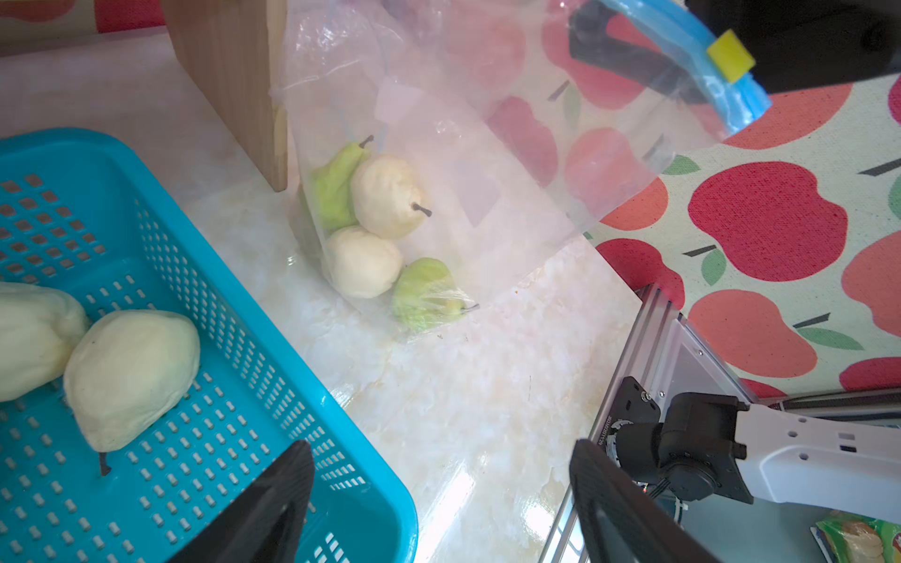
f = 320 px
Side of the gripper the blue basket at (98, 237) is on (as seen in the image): left
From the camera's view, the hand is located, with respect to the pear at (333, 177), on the right.
